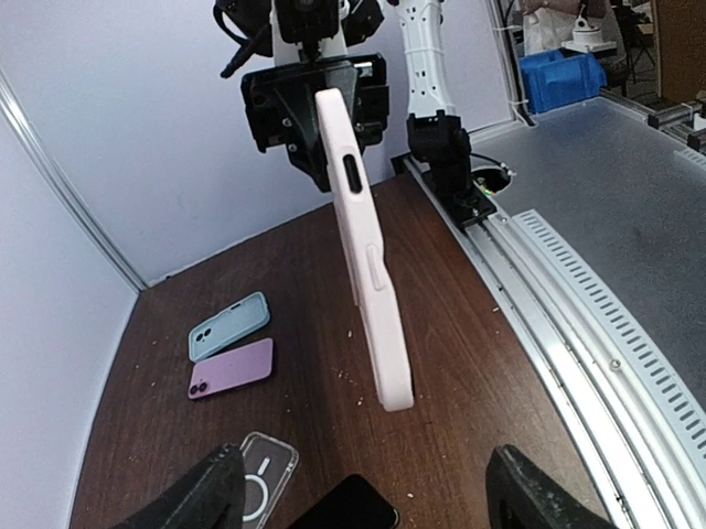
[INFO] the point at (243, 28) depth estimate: 24.2 centimetres
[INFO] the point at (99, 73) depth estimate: 54.9 centimetres
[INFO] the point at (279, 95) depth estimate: 20.7 centimetres
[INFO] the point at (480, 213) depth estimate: 54.1 centimetres
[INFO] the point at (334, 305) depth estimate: 52.1 centimetres
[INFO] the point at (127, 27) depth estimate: 50.9 centimetres
